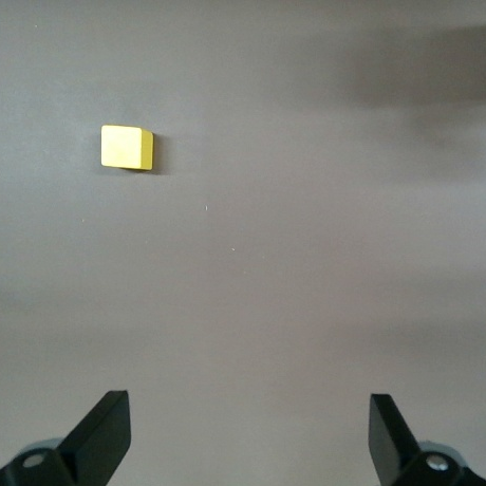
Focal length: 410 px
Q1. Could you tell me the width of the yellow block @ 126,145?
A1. 2.4in

